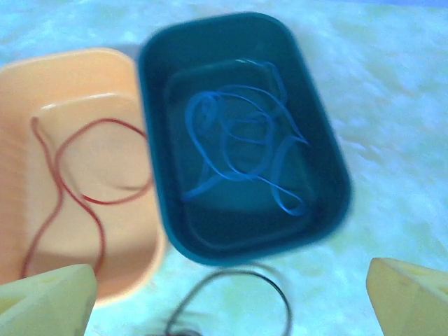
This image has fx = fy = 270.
Operator: How far are the pincers' tips from the teal bin seen at (318, 211)? (in m)
Robot: 0.199 meters
